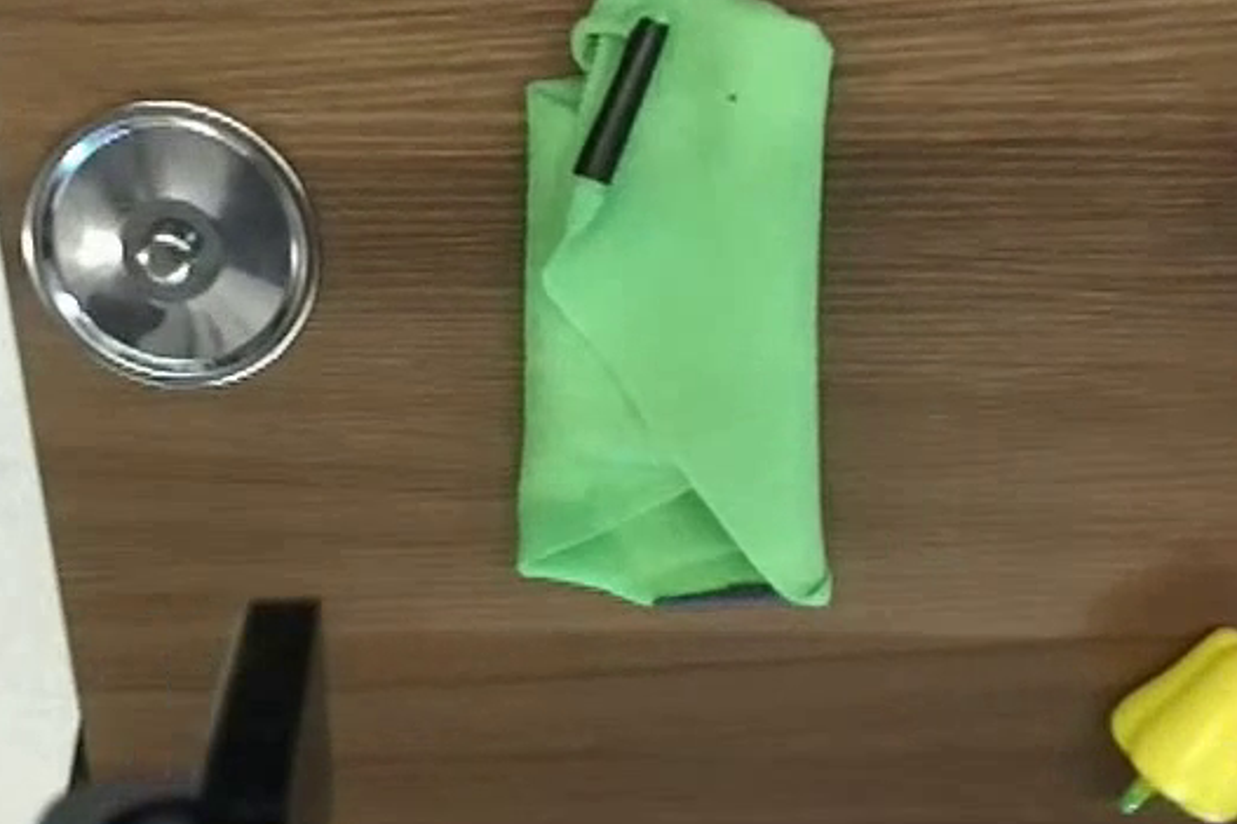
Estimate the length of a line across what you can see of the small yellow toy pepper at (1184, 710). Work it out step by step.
Physical size ≈ 6.1 cm
Opposite edges: (1175, 809), (1191, 646)
Size in the image = √((1191 − 1175)² + (809 − 646)²) = 164 px
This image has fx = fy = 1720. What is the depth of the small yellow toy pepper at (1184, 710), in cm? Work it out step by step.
Depth = focal length × physical size ÷ size in the image = 1720 × 6.1 ÷ 164 = 64.0 cm
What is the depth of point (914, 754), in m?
0.671
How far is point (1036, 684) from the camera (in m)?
0.654
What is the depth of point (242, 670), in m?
0.140
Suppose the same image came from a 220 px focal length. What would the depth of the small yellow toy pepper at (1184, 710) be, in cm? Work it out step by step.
Depth = focal length × physical size ÷ size in the image = 220 × 6.1 ÷ 164 = 8.2 cm
